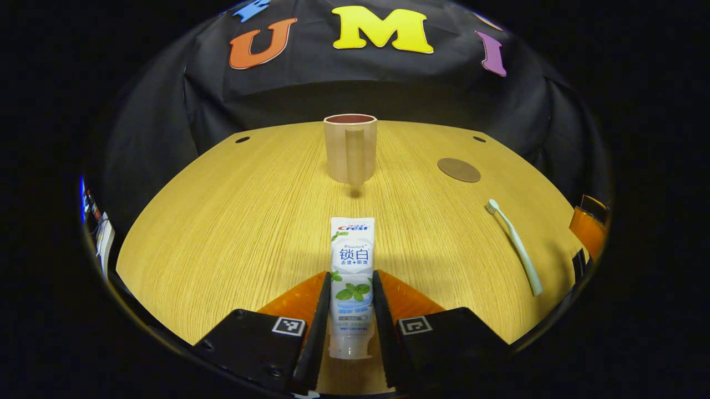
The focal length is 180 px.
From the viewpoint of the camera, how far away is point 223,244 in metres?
0.159

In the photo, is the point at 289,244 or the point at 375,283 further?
the point at 289,244

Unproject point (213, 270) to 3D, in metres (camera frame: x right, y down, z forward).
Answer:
(-0.151, 0.081, 0.133)

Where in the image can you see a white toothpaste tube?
(353,246)

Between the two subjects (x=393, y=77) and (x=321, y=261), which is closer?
(x=321, y=261)

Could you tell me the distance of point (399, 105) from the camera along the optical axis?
50.2 centimetres

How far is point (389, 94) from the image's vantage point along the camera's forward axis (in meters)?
0.474

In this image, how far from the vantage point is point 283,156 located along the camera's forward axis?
0.318 meters

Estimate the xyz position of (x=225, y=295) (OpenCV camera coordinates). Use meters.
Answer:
(-0.123, 0.101, 0.115)

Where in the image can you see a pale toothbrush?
(521, 251)

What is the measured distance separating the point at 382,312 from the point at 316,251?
0.311 feet

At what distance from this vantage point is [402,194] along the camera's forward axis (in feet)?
0.730

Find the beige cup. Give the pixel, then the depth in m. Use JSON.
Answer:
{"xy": [350, 148], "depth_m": 0.186}

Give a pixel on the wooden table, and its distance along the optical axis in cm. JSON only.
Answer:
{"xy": [222, 221], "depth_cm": 18.3}

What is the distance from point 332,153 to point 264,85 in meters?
0.521

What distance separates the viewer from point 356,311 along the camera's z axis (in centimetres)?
10.6

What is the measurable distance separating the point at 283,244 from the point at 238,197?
124 millimetres

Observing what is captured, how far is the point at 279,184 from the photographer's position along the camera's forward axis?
0.799 feet

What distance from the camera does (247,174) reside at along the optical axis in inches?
10.57

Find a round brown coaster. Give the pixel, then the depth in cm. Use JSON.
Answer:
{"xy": [459, 169], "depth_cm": 27.3}
